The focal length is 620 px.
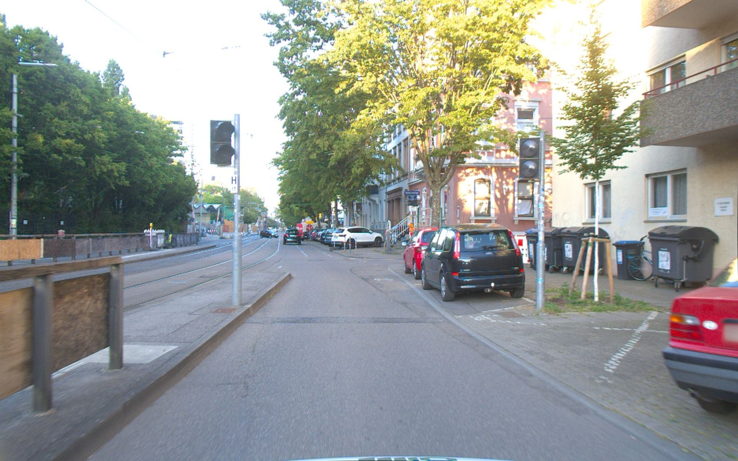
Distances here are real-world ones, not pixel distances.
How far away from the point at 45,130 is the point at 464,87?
110 ft

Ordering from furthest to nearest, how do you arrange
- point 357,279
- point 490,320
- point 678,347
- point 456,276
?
point 357,279 > point 456,276 > point 490,320 > point 678,347

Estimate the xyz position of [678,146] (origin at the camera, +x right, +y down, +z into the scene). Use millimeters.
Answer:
(7845, -1962, 16022)

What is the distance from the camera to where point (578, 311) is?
11.3 metres

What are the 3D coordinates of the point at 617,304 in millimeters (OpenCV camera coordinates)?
(4486, 1377, 11506)

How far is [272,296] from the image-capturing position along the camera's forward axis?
45.0 ft

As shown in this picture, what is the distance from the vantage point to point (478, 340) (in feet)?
29.1

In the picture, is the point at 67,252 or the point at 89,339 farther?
the point at 67,252

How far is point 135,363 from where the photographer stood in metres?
6.22

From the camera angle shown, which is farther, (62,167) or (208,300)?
(62,167)

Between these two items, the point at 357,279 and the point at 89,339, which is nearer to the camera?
the point at 89,339

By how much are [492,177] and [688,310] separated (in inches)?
1217

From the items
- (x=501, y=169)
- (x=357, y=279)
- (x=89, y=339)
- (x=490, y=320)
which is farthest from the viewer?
(x=501, y=169)

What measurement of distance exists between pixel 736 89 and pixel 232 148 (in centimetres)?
964

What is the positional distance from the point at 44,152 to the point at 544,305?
3950 cm

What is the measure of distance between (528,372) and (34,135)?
43161 millimetres

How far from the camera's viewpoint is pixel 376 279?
1942cm

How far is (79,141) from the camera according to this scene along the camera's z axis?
44393mm

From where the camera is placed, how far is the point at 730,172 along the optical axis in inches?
560

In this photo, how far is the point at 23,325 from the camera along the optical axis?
4.41 metres

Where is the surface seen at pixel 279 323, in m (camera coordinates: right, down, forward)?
(-1.55, 1.49, 10.05)

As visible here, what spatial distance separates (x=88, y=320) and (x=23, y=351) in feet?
3.28

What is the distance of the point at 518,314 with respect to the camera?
1101 centimetres
